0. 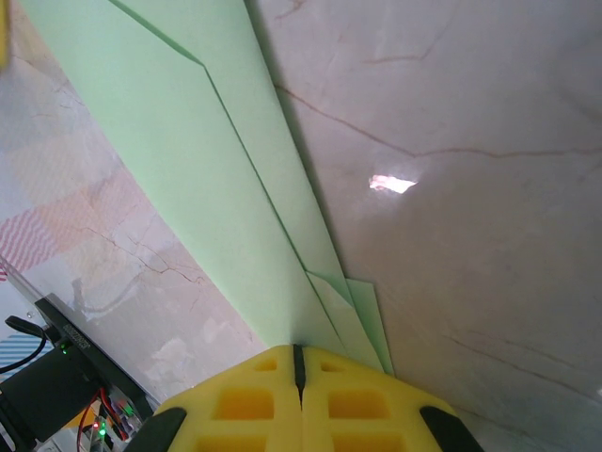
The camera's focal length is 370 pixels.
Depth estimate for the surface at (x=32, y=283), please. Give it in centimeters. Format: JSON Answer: {"answer_cm": 39.4}
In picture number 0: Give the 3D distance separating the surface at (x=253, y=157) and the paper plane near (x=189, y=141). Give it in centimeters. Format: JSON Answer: {"answer_cm": 1.9}
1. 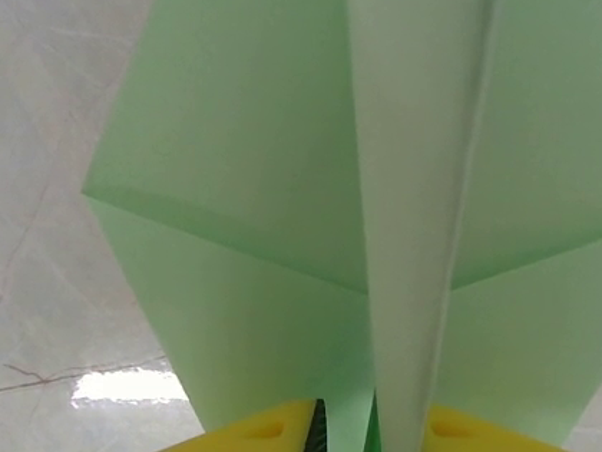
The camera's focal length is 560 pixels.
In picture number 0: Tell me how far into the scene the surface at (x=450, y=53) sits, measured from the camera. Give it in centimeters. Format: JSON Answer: {"answer_cm": 4.1}
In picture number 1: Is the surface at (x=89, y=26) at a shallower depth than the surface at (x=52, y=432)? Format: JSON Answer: {"answer": true}
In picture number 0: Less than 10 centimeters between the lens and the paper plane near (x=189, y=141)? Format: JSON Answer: {"answer": true}
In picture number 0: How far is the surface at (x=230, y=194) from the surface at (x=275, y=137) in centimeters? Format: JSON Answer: {"answer_cm": 2.0}
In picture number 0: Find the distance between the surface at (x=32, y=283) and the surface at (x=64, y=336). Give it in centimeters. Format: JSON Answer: {"answer_cm": 9.0}
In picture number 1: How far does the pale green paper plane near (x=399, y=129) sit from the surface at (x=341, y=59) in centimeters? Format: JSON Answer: {"answer_cm": 1.5}
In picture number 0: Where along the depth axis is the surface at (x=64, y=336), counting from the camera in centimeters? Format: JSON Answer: {"answer_cm": 34.7}
